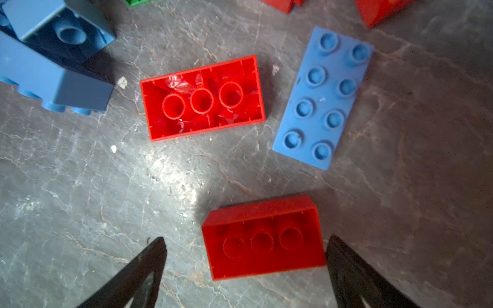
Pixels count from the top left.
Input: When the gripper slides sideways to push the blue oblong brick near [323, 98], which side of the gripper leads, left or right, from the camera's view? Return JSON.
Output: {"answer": "right"}
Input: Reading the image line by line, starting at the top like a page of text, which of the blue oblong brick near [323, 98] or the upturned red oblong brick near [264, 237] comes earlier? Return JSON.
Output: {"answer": "the blue oblong brick"}
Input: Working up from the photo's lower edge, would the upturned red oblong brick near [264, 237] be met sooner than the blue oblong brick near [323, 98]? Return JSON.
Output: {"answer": "yes"}
